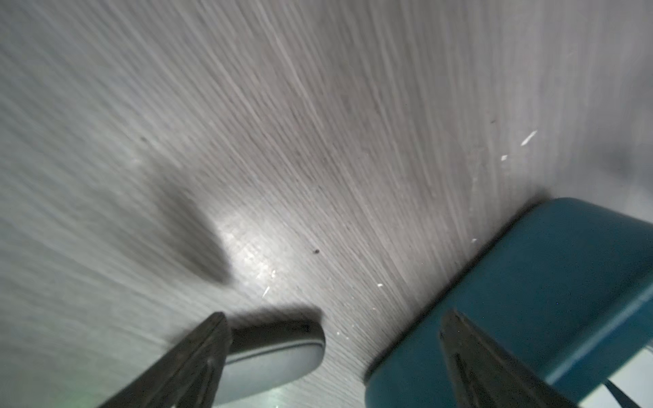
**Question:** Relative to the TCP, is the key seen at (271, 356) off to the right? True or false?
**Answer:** False.

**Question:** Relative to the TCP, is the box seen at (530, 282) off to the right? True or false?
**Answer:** True.

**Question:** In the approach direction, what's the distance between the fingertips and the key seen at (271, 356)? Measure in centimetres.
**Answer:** Around 0.6 cm.

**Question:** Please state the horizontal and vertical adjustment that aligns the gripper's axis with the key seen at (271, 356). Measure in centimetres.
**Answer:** 3.0 cm left and 3.1 cm down.

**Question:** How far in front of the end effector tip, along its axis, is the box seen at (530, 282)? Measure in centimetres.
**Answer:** Around 3.8 cm.

